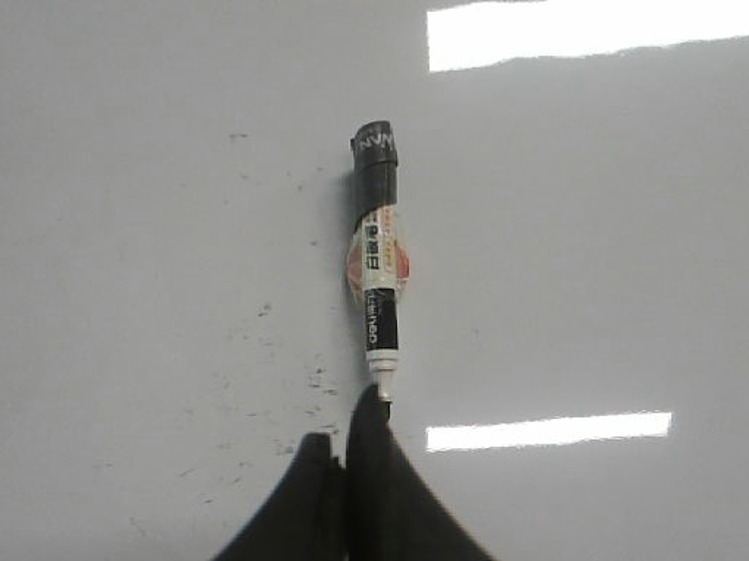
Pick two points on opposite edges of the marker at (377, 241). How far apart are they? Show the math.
Real size ≈ 12.2 cm
Edges: (377, 122), (377, 385)
Apparent size = 385 − 122 = 263 px
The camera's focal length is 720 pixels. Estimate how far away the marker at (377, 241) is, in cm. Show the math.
Depth = focal length × real size ÷ apparent size = 720 × 12.2 ÷ 263 = 33.4 cm
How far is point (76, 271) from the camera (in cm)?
35.3
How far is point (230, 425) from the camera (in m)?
0.34
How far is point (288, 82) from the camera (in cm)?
37.1
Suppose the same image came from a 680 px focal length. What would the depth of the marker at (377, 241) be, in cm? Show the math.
Depth = focal length × real size ÷ apparent size = 680 × 12.2 ÷ 263 = 31.5 cm
